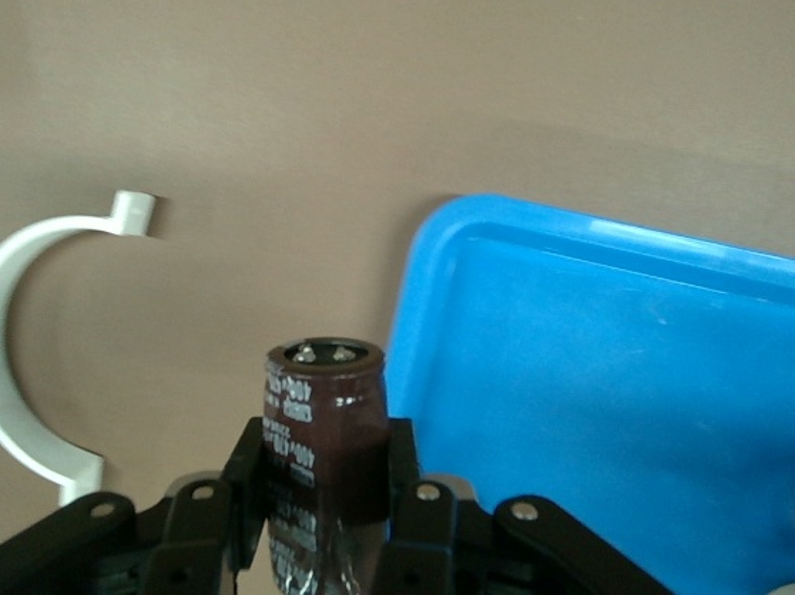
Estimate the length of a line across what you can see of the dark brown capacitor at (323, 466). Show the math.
Real size ~ 2.8 cm
Endpoints: (271, 466), (386, 466)
Size in pixels = 386 - 271 = 115 px
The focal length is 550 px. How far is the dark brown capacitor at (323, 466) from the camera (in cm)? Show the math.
Depth = focal length * real size / size in pixels = 550 * 2.8 / 115 = 13.4 cm
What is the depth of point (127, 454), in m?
0.349
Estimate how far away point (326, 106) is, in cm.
30.7
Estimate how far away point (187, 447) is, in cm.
34.3
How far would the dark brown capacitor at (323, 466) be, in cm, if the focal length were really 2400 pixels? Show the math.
Depth = focal length * real size / size in pixels = 2400 * 2.8 / 115 = 58.4 cm
